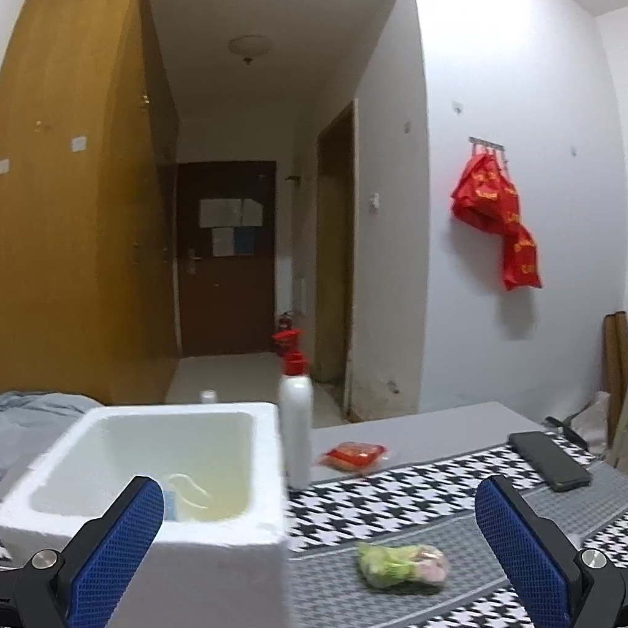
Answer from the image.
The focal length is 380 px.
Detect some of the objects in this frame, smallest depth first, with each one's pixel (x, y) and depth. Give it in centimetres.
1. green snack package: [382, 567], 30.2 cm
2. white pump bottle: [295, 388], 44.2 cm
3. black smartphone: [556, 467], 46.5 cm
4. red snack package: [356, 457], 51.0 cm
5. red bag: [484, 197], 126.6 cm
6. white plastic bag: [591, 424], 174.1 cm
7. brown door: [335, 219], 278.2 cm
8. brown door: [225, 210], 358.0 cm

